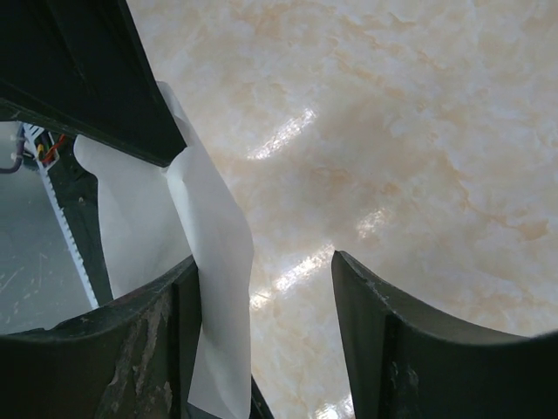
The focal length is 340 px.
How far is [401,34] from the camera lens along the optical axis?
1.030 ft

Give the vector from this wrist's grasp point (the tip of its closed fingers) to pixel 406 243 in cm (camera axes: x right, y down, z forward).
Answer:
(11.4, 0.6, 14.6)

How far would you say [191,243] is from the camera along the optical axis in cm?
12.6

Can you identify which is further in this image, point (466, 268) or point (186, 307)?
point (466, 268)

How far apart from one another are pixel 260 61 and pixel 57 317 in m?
0.396

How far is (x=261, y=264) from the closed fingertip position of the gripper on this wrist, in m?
0.195

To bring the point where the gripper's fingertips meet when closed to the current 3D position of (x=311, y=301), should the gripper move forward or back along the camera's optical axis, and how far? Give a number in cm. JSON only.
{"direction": "forward", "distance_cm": 17.1}

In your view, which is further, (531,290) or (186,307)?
(531,290)

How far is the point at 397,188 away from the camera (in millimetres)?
302

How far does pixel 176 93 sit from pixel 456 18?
0.297 metres

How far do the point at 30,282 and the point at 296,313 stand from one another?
0.369m

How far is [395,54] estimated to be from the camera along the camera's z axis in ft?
1.030

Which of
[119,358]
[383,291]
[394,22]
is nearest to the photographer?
[119,358]

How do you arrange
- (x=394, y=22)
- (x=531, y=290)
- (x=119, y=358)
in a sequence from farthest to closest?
1. (x=394, y=22)
2. (x=531, y=290)
3. (x=119, y=358)

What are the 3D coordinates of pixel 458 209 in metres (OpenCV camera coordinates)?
(0.150, -0.003, 0.283)

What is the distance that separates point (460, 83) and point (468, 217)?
0.116 m

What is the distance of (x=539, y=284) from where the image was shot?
25.9cm

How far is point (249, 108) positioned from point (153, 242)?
26.7cm

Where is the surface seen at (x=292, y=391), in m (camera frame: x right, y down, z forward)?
(0.013, 0.167, 0.318)

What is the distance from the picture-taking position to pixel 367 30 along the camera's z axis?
32.6 centimetres

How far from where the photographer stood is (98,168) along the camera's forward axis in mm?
126

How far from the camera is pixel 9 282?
1.520 feet

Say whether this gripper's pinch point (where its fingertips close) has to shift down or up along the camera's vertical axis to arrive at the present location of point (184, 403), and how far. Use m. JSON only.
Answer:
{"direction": "down", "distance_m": 0.041}

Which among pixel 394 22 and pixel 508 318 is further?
pixel 394 22

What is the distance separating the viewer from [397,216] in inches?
11.81

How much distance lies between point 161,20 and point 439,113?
34.6 centimetres

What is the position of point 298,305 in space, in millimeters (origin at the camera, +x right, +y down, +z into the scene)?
(19, 88, 324)
